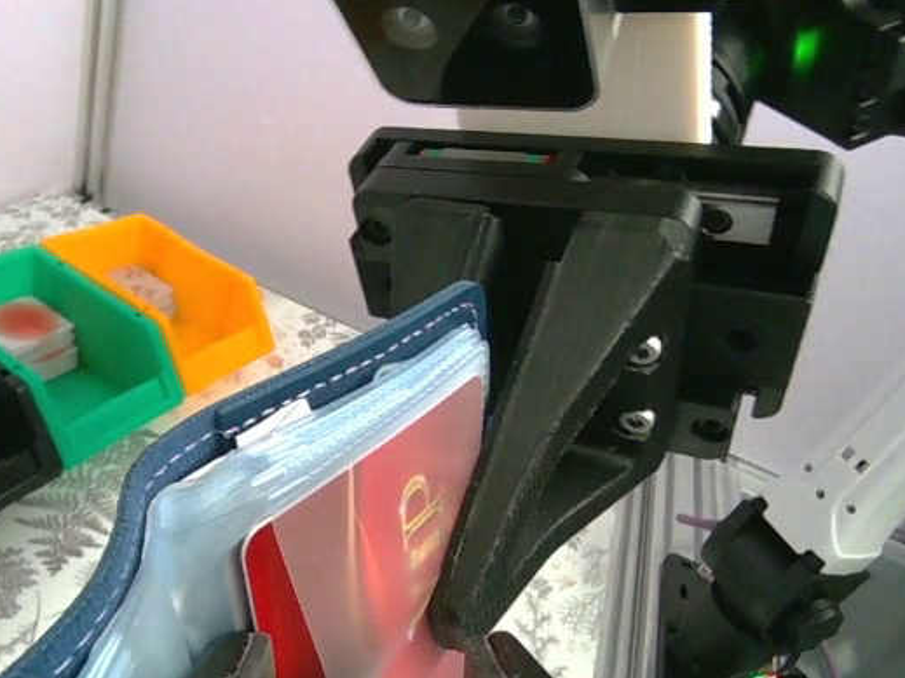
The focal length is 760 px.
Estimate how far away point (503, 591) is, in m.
0.134
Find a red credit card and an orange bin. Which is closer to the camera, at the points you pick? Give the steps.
Red credit card: pixel (346, 555), depth ~ 10.2 cm
Orange bin: pixel (222, 314), depth ~ 70.1 cm
Compare the depths: 10.2 < 70.1
Closer: red credit card
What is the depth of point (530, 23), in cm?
11.8
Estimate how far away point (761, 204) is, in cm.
14.2
